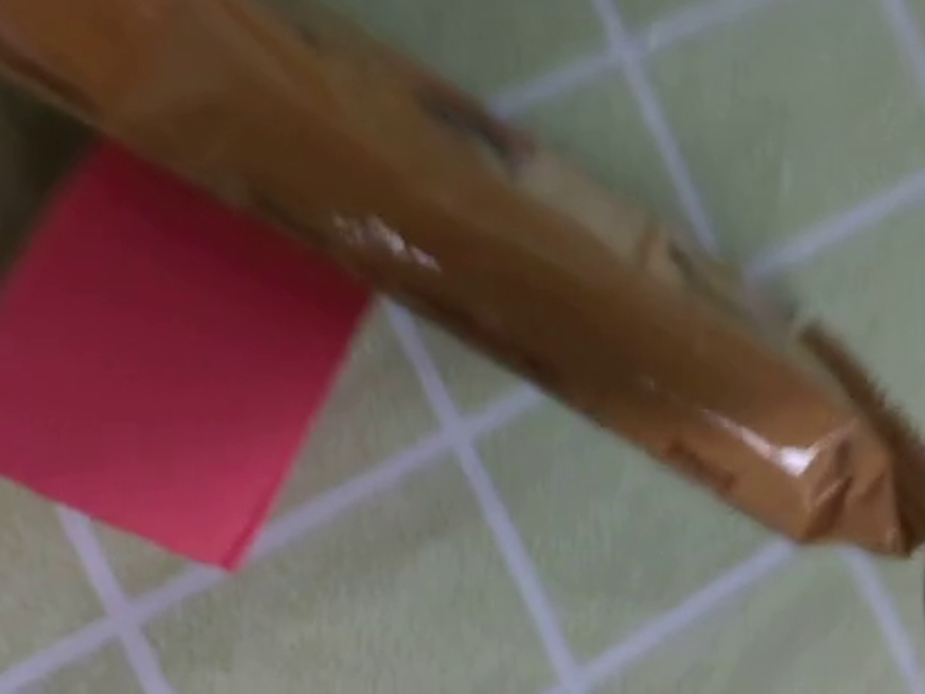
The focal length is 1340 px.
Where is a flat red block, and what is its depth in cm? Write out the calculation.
Location: (152, 350)
Endpoints: (3, 286), (304, 436)
Apparent span = sqrt((304 - 3)**2 + (436 - 286)**2) = 336 px
Real span ~ 3.4 cm
Depth = focal length * real span / apparent span = 1340 * 3.4 / 336 = 13.6 cm
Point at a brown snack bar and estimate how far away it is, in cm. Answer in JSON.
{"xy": [396, 205], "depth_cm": 13.6}
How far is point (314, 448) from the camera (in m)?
0.180
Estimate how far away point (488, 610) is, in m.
0.186
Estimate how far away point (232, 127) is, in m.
0.133
